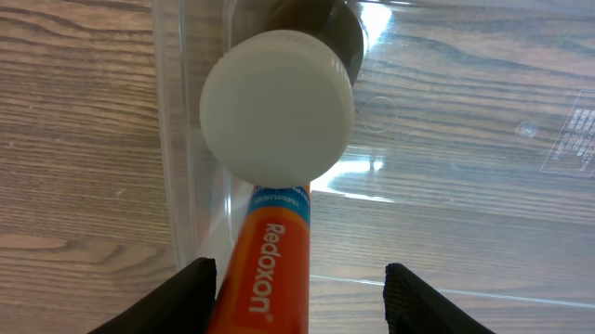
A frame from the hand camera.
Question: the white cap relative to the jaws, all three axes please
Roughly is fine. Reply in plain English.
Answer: It needs 0 cm left, 6 cm up and 2 cm back.

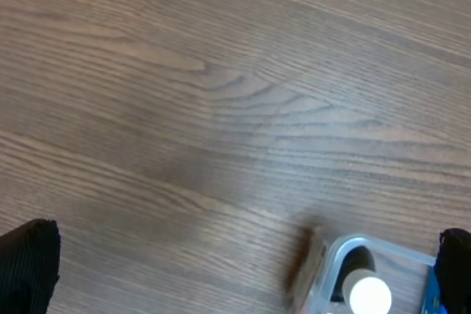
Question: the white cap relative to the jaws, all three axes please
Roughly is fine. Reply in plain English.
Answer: It needs 8 cm right, 17 cm down and 12 cm forward.

